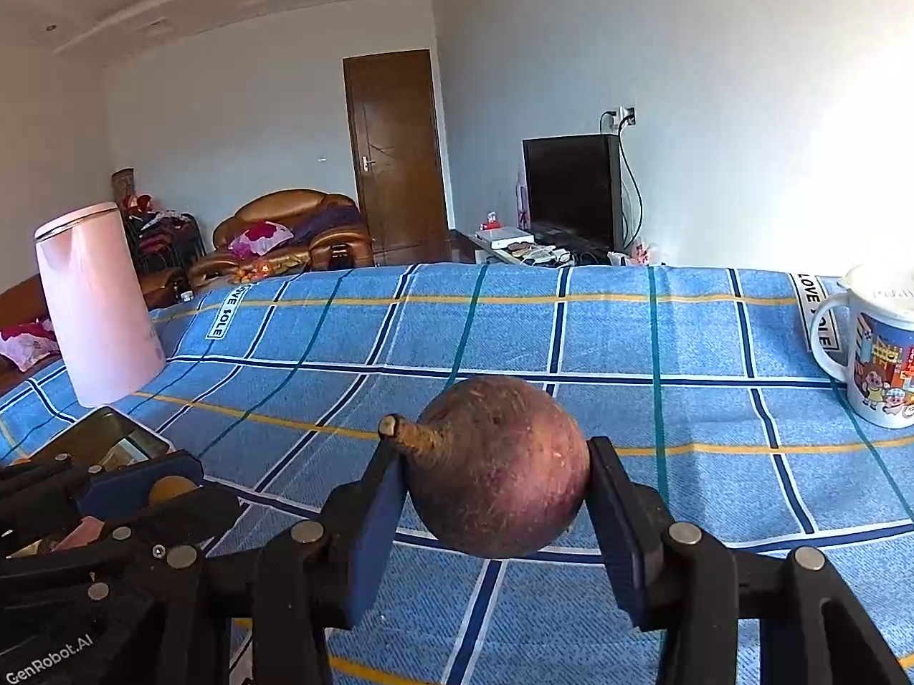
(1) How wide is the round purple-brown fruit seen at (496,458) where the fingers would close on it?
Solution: 4.3 cm.
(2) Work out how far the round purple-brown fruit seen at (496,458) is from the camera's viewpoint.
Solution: 9.3 cm.
